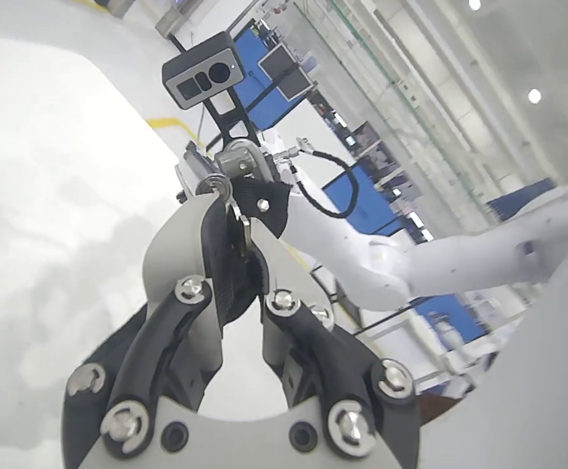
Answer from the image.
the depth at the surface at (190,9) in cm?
364

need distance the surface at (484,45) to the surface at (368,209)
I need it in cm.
285

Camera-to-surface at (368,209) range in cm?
448

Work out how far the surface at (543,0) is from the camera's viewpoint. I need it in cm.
342

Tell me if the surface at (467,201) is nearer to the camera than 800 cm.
Yes.

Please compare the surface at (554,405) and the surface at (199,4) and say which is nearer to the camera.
surface at (554,405)

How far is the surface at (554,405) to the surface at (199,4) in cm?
478

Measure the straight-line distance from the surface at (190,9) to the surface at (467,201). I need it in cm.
515

